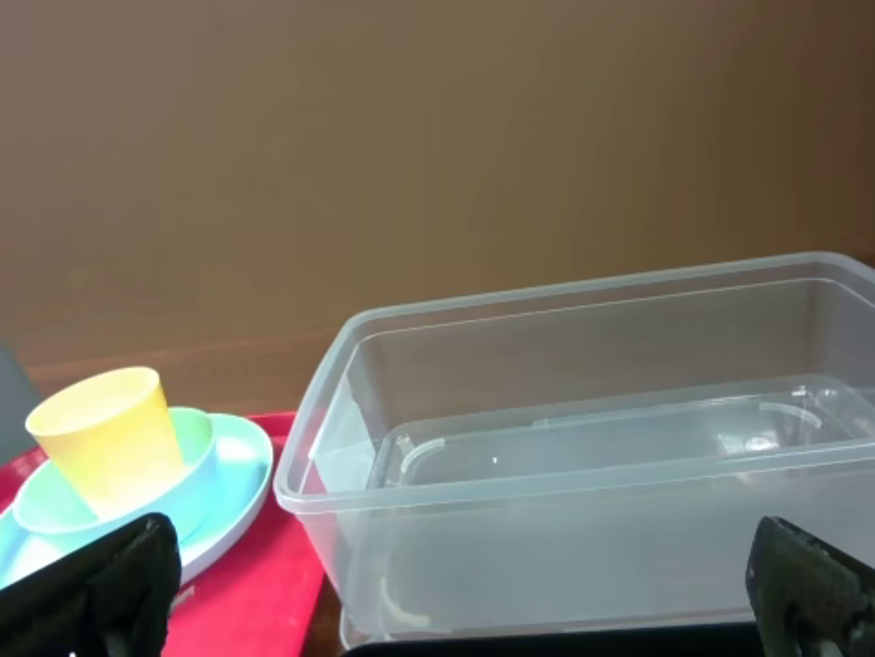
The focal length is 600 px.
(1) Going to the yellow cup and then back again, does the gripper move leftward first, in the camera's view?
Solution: yes
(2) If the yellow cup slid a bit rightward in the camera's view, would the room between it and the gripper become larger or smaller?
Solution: smaller
